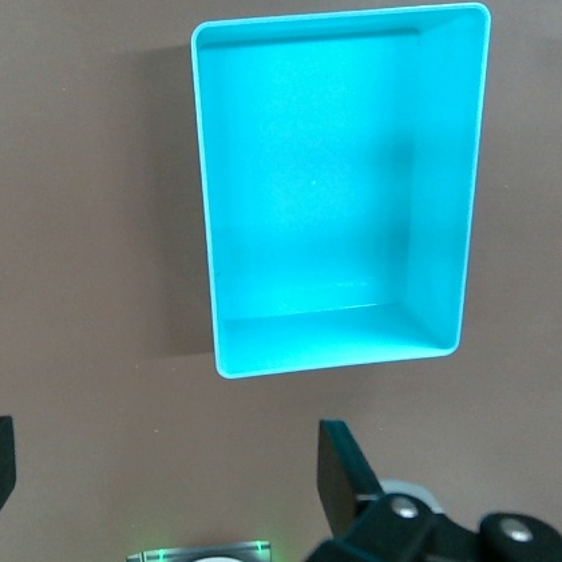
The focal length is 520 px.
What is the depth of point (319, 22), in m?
0.426
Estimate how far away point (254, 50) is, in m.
0.503
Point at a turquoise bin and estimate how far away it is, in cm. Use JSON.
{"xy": [340, 119], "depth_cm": 53.0}
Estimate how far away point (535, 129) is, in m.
0.546
